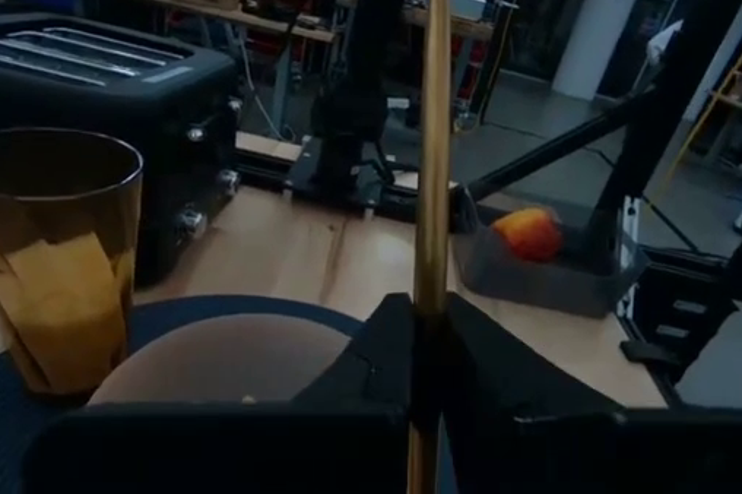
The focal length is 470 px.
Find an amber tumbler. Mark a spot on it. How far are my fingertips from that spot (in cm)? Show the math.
Where the fingertips would meet: pixel (429, 317), depth: about 11.0 cm
Amber tumbler: pixel (40, 262), depth: about 23.9 cm
Forward = object depth - fingertip depth = 23.9 - 11.0 = 12.9 cm
Right of the fingertips: about -18.7 cm
Down from the fingertips: about -0.5 cm
Distance = sqrt(forward^2 + right^2 + down^2) = sqrt(12.9^2 + (-18.7)^2 + (-0.5)^2) = 22.7 cm
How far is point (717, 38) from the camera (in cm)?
50.2
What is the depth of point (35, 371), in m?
0.283
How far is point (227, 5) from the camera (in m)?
2.373
